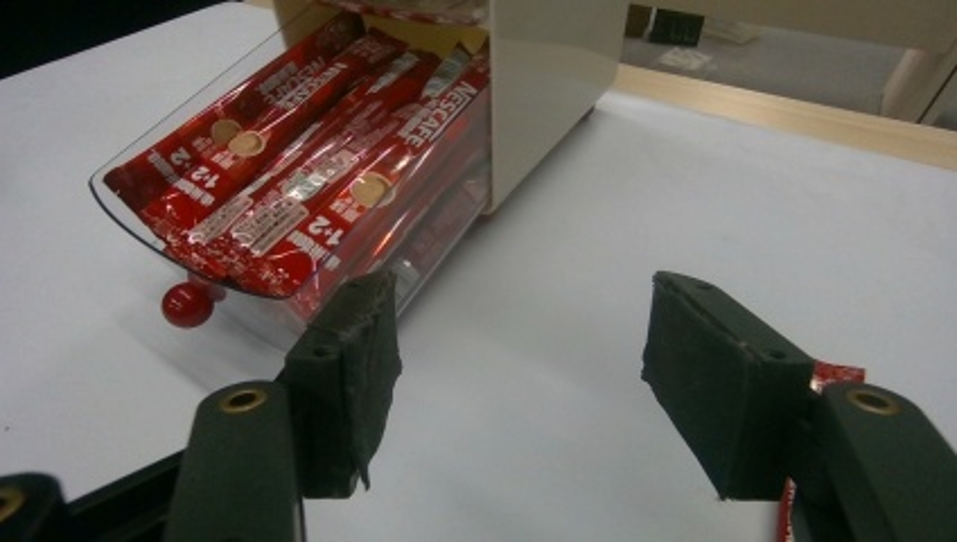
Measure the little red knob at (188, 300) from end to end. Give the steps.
Physical size ≈ 1.6 cm
Opposite edges: (188, 283), (188, 326)
Apparent size = 326 - 283 = 43 px
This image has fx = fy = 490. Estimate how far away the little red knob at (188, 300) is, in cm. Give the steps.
Depth = focal length · physical size / apparent size = 490 · 1.6 / 43 = 18.2 cm
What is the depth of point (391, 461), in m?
0.17
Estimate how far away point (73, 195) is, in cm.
29.3
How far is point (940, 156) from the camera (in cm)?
31.3
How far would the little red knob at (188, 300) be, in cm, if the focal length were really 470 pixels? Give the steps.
Depth = focal length · physical size / apparent size = 470 · 1.6 / 43 = 17.5 cm
